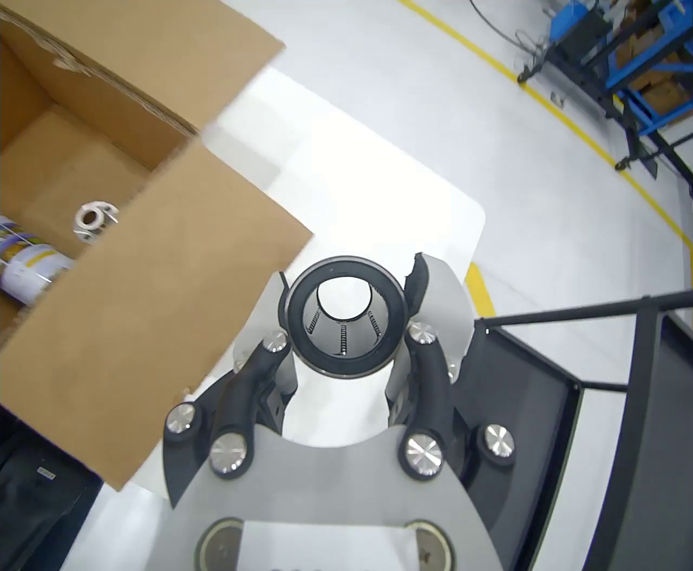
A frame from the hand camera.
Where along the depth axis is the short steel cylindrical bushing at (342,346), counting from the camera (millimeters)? approx. 112 mm
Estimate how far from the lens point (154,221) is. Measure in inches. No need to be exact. approx. 7 in
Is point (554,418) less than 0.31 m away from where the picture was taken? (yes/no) no
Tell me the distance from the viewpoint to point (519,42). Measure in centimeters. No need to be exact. approx. 175 cm
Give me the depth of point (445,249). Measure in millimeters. approx. 426 mm
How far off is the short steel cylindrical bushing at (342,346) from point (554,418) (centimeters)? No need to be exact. approx. 88 cm
